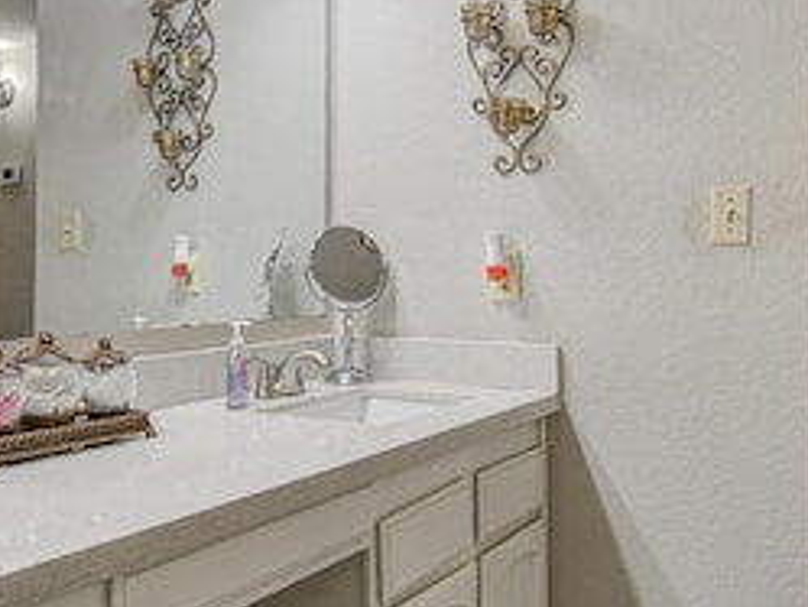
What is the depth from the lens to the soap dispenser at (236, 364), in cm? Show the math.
Edge pixels: (236, 320), (236, 408)
Physical size across the view ≈ 17.8 cm
Size in pixels = 408 - 320 = 88 px
Focal length ≈ 1010 px
Distance = focal length × physical size / size in pixels = 1010 × 17.8 / 88 = 204.3 cm
